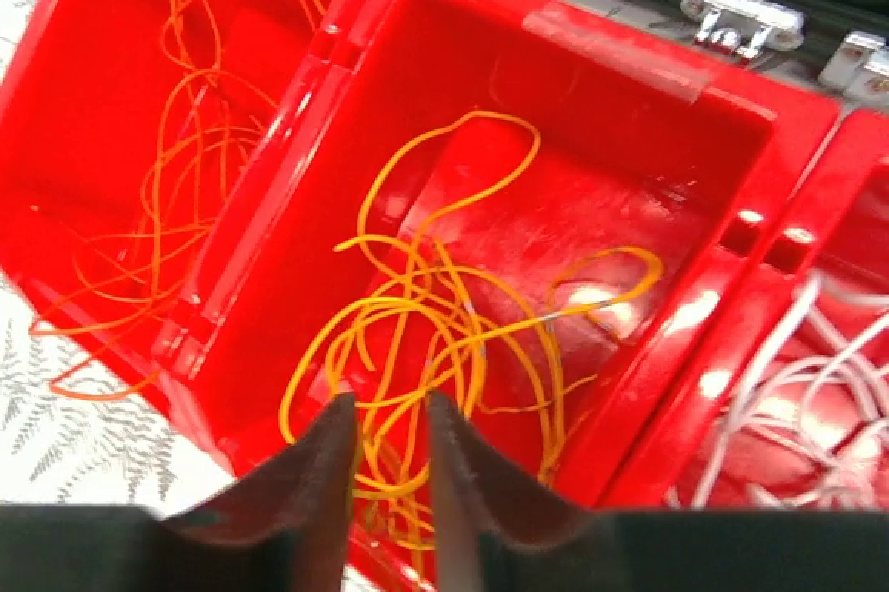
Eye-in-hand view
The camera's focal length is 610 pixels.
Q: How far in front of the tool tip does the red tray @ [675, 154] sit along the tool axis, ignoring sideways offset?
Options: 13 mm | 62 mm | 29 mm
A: 62 mm
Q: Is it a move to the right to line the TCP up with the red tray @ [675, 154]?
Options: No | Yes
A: Yes
